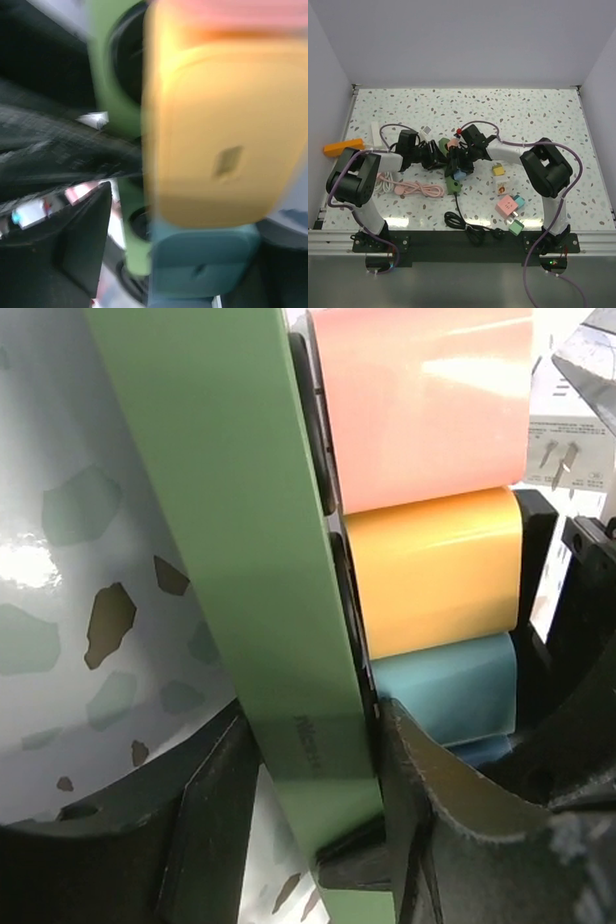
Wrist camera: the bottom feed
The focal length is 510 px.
the orange plug seen at 435,569 depth from viewpoint:
126 mm.
larger camera distance the pink plug seen at 425,401 or the blue plug seen at 449,683:
The blue plug.
Euclidean distance the blue plug seen at 449,683 to the surface at 59,685:
100 mm.
the surface at 283,323 camera range:
84 mm.
the green power strip seen at 219,500 distance from lens:
99 mm.
